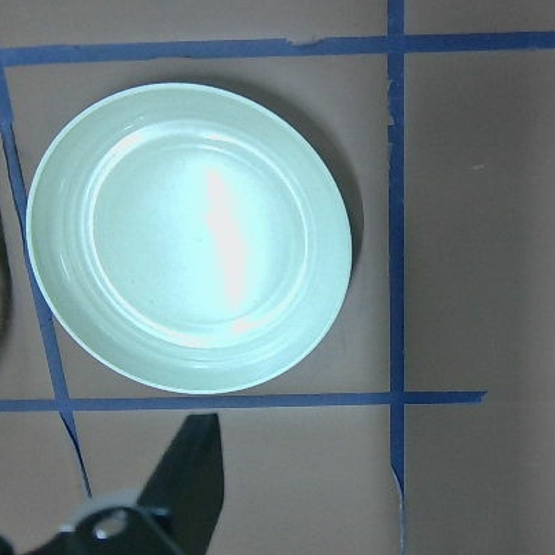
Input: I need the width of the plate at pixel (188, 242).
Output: 7.7 in.
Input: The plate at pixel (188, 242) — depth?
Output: 16.0 in.
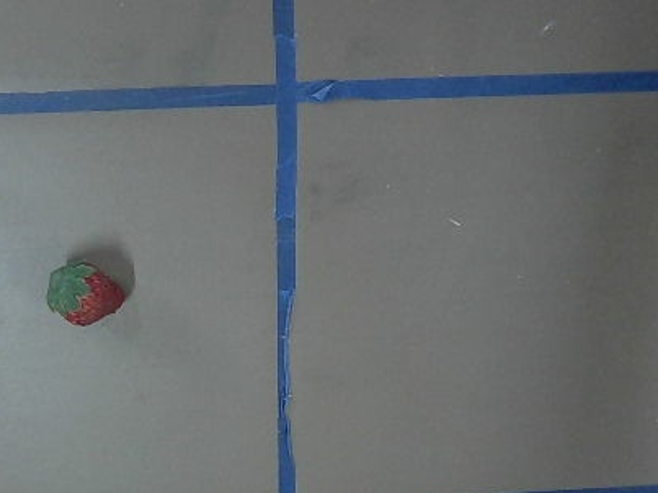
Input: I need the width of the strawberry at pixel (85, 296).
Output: 1.3 in.
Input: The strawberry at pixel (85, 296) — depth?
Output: 14.3 in.
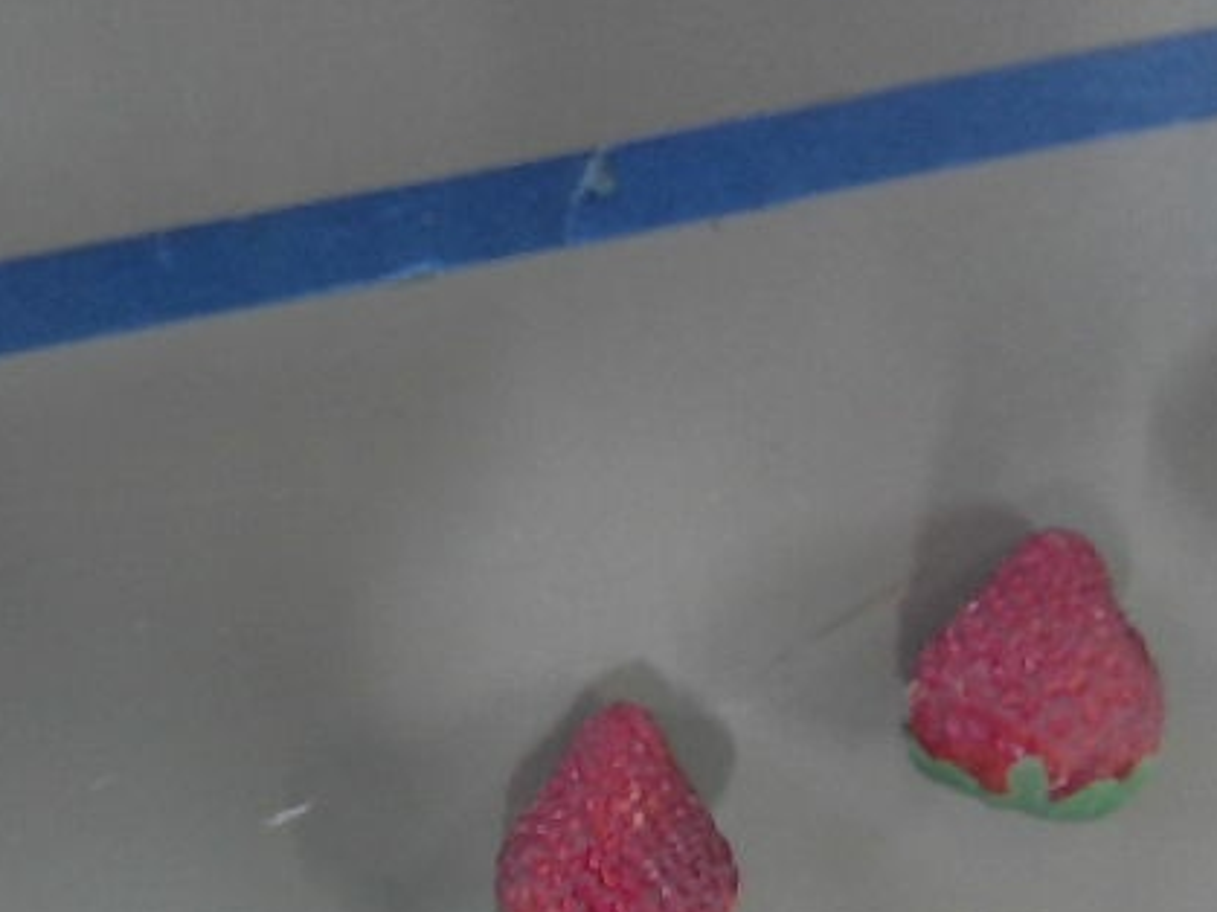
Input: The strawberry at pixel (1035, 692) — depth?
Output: 6.4 in.
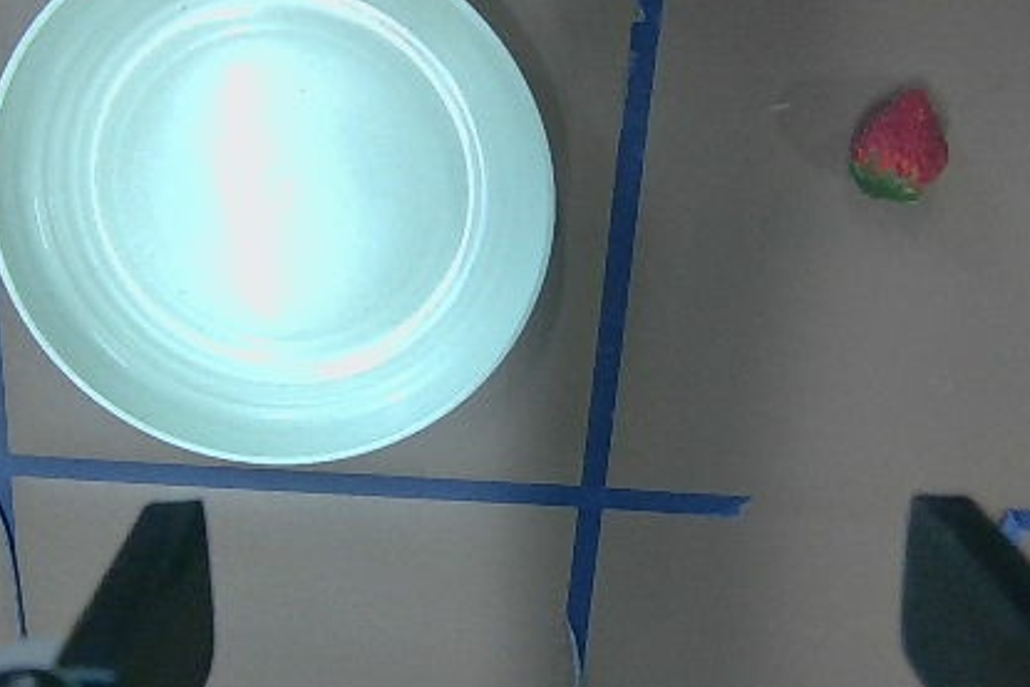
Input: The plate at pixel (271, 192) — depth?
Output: 16.4 in.
